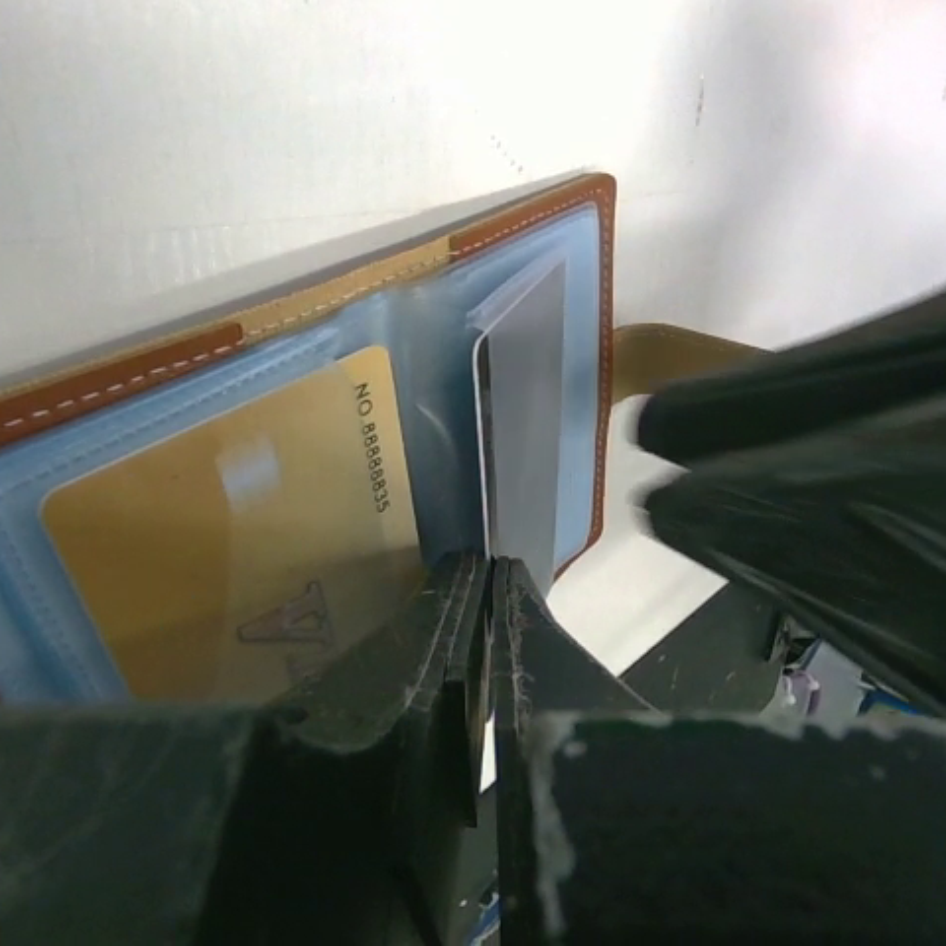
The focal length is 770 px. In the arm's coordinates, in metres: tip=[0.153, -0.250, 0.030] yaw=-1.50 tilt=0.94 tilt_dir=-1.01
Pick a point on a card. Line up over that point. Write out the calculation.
Card: pixel (245, 546)
Where the gripper would land: (423, 530)
Gap right in the picture ~ -0.039 m
Gap up in the picture ~ 0.016 m (as if seen from straight overhead; perspective puts the point's pixel below the landing spot)
Picture right, in the arm's axes = (cos(yaw), sin(yaw)) = (cos(-1.50), sin(-1.50)) = (0.071, -0.997)
Picture up, in the arm's axes = (-sin(yaw), cos(yaw)) = (0.997, 0.071)
Move = gap right * picture right + gap up * picture up = -0.039 * (0.071, -0.997) + 0.016 * (0.997, 0.071) = (0.013, 0.040) m
New position = tip + move = (0.153, -0.250) + (0.013, 0.040) = (0.166, -0.210) m
Distance to move = sqrt(0.013**2 + 0.040**2) = 0.042 m
Lined up to begin with (within 0.02 m)? 0.042 >= 0.02, so no
